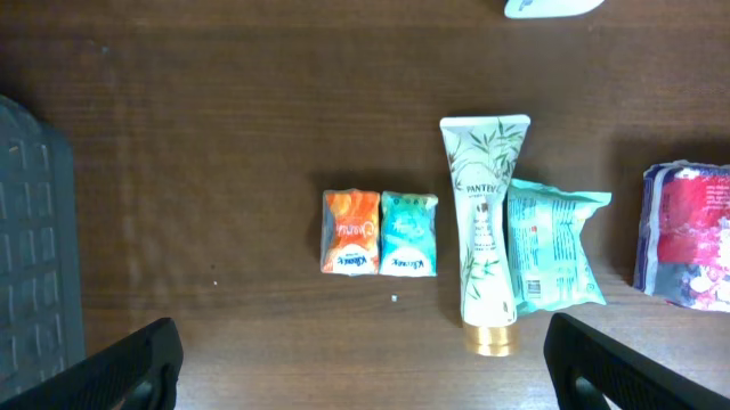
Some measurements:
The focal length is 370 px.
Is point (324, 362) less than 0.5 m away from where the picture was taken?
yes
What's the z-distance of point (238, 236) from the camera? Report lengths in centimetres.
Around 35.4 cm.
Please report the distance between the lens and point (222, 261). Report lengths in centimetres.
Looks like 35.4 cm.
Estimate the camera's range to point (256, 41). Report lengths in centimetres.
Estimated at 34.6 cm.
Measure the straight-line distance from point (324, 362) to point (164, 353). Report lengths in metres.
Estimated: 0.299 m.
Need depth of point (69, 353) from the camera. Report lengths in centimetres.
Looks like 32.5 cm.
